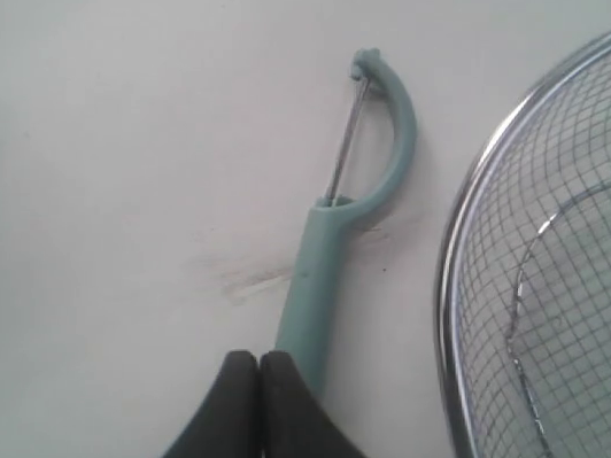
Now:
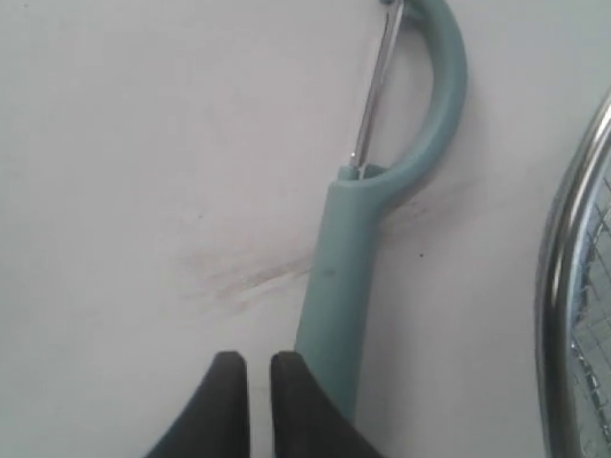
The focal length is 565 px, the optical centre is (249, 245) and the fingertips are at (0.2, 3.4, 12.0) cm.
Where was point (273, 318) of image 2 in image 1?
[264, 311]
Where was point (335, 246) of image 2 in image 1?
[310, 255]
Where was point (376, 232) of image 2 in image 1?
[345, 248]
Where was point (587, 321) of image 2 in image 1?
[519, 331]
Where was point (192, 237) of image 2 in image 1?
[204, 245]
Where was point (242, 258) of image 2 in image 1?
[242, 263]
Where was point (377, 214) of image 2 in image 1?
[344, 233]
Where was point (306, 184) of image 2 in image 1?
[292, 208]
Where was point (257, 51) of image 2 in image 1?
[258, 110]
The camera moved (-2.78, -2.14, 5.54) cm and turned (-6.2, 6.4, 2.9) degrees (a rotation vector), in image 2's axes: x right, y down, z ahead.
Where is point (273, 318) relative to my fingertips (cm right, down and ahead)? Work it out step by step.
In image 1: (264, 311)
Lens distortion: small
Corrected for the turn = (264, 311) rotated by (6.2, -6.4, -2.9) degrees = (203, 250)
Disparity in x = 203 − 273 = -70 px
Pixels from centre = 203 − 249 = -46 px
Depth = (focal length × move right − pixels from centre × move ahead) ÷ disparity = (565 × (-2.78) − (-46) × 5.54) ÷ (-70) = (-1570.7 − (-254.84)) ÷ (-70) = -1315.86 ÷ (-70) = 18.8 cm
Right of the camera = (x − centre x) × depth ÷ focal length = (273 − 249) × 18.8 ÷ 565 = 0.8 cm
Down from the camera = (y − centre y) × depth ÷ focal length = (318 − 245) × 18.8 ÷ 565 = 2.4 cm
Offset = (right, down, depth) − fingertips = (0.8, 2.4, 18.8) − (0.2, 3.4, 12.0) = (0.6, -1.0, 6.8) cm
Between the fingers? no
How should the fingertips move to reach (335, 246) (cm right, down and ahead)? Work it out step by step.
In image 1: (310, 255)
Lens distortion: small
Corrected for the turn = (310, 255) rotated by (6.2, -6.4, -2.9) degrees = (246, 192)
Disparity in x = 246 − 335 = -89 px
Pixels from centre = 246 − 249 = -3 px
Depth = (focal length × move right − pixels from centre × move ahead) ÷ disparity = (565 × (-2.78) − (-3) × 5.54) ÷ (-89) = (-1570.7 − (-16.62)) ÷ (-89) = -1554.08 ÷ (-89) = 17.5 cm
Right of the camera = (x − centre x) × depth ÷ focal length = (335 − 249) × 17.5 ÷ 565 = 2.7 cm
Down from the camera = (y − centre y) × depth ÷ focal length = (246 − 245) × 17.5 ÷ 565 = 0.0 cm
Offset = (right, down, depth) − fingertips = (2.7, 0.0, 17.5) − (0.2, 3.4, 12.0) = (2.5, -3.4, 5.5) cm
Between the fingers? no
